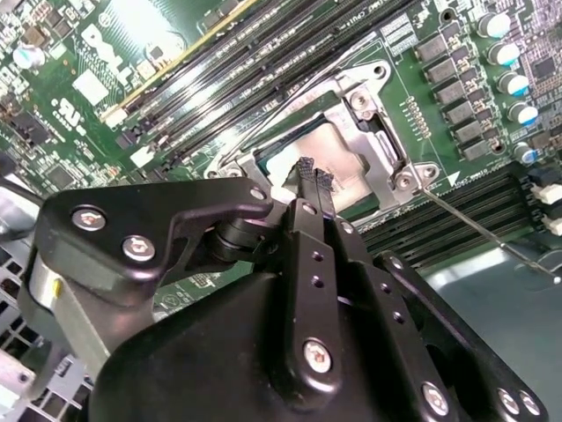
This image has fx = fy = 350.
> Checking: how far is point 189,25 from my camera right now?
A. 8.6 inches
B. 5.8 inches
B
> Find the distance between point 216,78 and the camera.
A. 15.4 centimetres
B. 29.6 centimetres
A
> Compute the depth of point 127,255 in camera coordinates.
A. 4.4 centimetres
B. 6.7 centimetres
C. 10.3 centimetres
B
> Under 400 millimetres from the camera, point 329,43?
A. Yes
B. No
A
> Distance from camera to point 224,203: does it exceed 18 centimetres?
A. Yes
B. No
B
